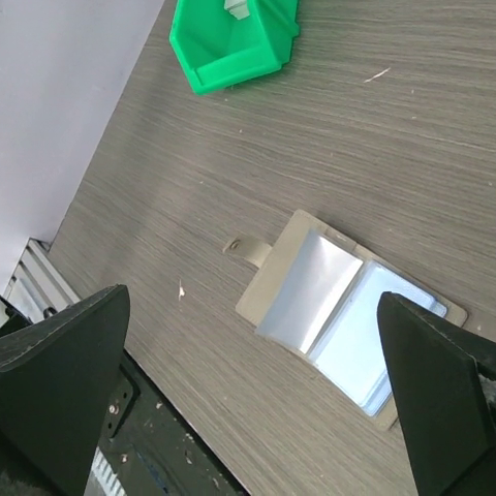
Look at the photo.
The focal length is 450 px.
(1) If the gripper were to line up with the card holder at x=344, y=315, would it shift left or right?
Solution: right
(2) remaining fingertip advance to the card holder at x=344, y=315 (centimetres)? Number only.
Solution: 10.0
